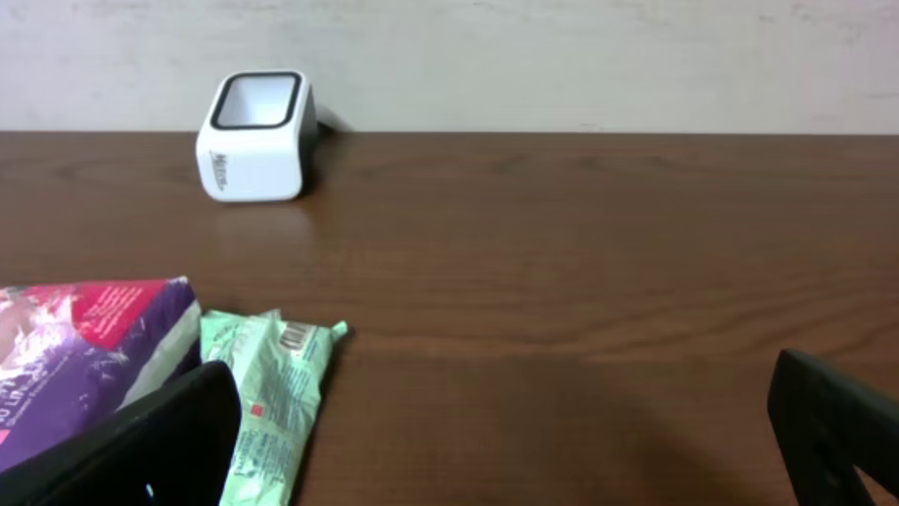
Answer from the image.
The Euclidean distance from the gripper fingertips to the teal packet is 22.3 cm.
